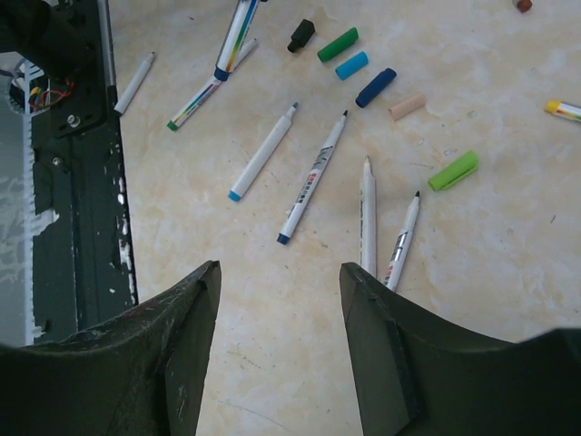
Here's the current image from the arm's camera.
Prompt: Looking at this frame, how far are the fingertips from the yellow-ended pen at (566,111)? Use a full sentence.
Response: The gap from the gripper tips to the yellow-ended pen at (566,111) is around 10.7 in.

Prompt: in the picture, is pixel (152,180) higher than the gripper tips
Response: Yes.

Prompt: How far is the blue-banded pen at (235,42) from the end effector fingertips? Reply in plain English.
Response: Straight-line range from the fingertips to the blue-banded pen at (235,42): 5.2 in.

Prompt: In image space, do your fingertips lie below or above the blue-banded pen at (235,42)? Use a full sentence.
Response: The fingertips appear below the blue-banded pen at (235,42) in the photo.

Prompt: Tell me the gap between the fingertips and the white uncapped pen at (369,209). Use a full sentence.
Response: The white uncapped pen at (369,209) sits 6.4 in from the gripper's fingertips.

